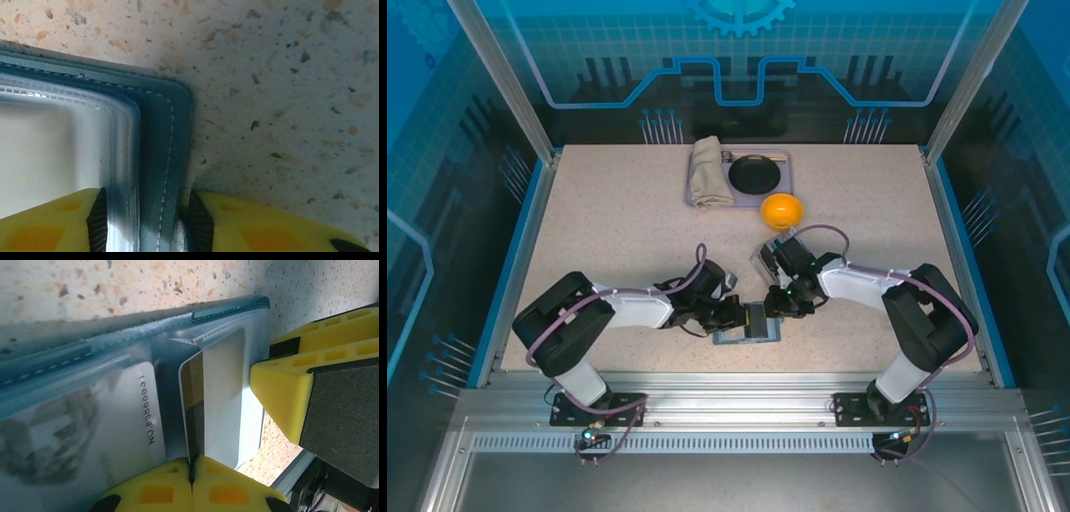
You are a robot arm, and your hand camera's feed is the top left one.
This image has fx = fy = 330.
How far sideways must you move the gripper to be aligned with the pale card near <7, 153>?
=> 1.7 in to the left
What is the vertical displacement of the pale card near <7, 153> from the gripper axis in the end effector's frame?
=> 0.4 in up
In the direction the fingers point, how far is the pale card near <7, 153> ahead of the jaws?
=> approx. 0.4 in
